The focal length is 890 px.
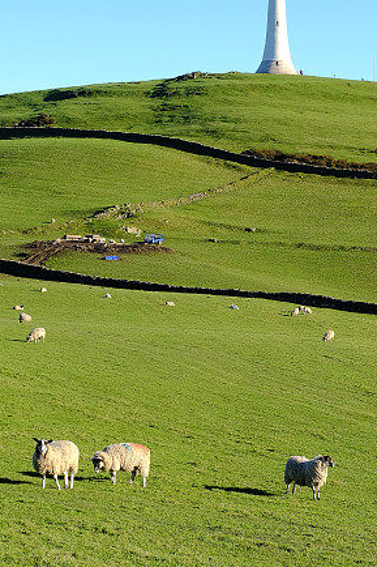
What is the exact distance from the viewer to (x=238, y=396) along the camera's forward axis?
3469 cm

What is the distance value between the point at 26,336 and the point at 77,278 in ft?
65.3

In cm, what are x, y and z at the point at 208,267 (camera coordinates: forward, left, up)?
(6734, -149, 122)

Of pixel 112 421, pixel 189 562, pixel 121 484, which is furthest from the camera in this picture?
pixel 112 421

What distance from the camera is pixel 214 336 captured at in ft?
154

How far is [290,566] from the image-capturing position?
1786 centimetres

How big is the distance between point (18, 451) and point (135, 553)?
27.4ft

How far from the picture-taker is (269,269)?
68.3 m

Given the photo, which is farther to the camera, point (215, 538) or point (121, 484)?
point (121, 484)

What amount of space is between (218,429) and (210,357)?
38.8 ft

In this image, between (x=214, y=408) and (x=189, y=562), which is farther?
(x=214, y=408)

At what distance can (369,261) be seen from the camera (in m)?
69.6

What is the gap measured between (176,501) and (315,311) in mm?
36055

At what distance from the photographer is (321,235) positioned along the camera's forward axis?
257ft

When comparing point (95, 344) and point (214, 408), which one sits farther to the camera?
point (95, 344)

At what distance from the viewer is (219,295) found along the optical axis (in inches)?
2367

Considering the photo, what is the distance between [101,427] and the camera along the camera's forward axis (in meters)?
28.4

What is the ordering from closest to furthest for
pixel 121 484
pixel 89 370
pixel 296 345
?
pixel 121 484 < pixel 89 370 < pixel 296 345

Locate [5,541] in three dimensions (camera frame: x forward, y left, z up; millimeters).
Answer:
(17773, 3600, -5098)

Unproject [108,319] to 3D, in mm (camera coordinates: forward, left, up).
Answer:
(51126, 4521, -2059)

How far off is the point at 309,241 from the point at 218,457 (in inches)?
2017

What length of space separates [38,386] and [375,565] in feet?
59.0

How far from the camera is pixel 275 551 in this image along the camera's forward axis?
741 inches
